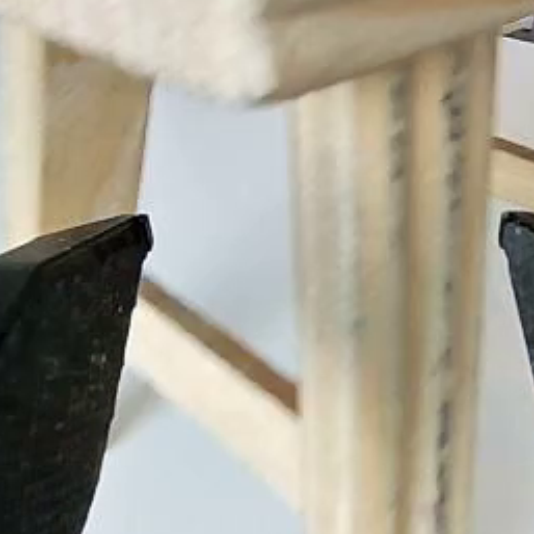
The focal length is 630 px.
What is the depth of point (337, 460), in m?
0.109
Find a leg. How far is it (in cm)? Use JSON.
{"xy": [395, 140], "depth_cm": 8.6}
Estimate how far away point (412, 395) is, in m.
0.101
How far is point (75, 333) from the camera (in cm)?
7.7
